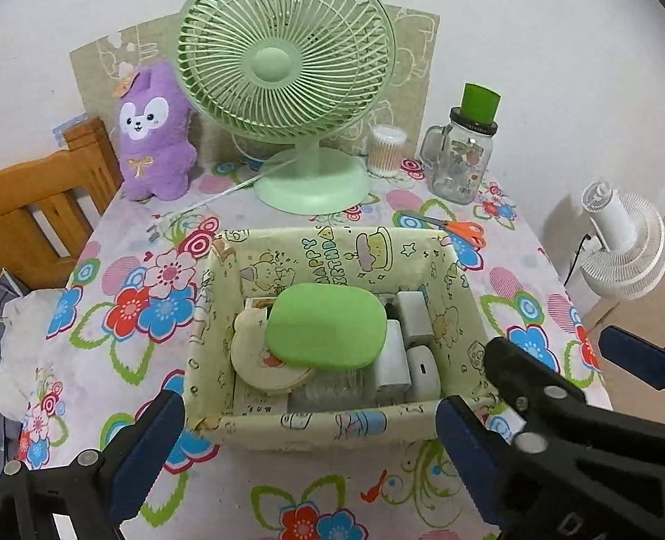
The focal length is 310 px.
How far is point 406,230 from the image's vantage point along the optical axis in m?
0.254

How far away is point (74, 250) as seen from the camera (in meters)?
0.556

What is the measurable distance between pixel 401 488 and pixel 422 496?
2.1 cm

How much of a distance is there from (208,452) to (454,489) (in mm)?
213

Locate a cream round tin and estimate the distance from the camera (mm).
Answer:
(254, 356), 228 mm

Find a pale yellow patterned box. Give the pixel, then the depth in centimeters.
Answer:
(451, 280), 23.5 centimeters

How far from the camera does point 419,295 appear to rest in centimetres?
27.6

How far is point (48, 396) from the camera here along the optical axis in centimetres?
21.0

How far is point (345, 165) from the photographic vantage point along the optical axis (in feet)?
1.517

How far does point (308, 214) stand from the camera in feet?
1.356

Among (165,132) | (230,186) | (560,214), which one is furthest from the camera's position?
(560,214)

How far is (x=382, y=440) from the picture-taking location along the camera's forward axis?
0.182 metres

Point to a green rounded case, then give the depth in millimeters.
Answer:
[326, 326], 234 millimeters

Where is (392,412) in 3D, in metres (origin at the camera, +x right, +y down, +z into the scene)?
(0.034, 0.078, 0.156)

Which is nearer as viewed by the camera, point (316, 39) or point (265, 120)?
point (316, 39)

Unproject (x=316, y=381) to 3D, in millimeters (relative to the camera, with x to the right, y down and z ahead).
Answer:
(-12, 88, 233)

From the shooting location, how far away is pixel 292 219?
0.407m

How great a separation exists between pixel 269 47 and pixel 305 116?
0.083 meters

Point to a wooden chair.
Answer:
(16, 223)

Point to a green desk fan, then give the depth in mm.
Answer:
[290, 68], 230 mm

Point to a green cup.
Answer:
(480, 104)

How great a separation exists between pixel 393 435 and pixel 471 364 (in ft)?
0.244
